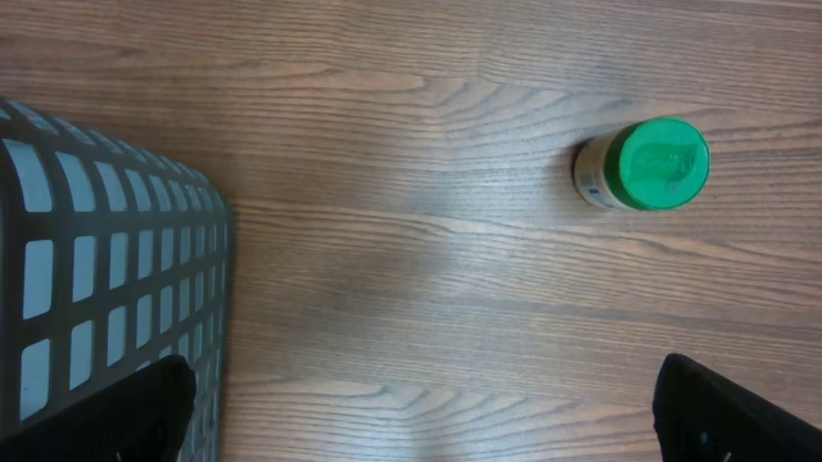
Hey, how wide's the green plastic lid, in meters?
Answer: Approximately 0.070 meters
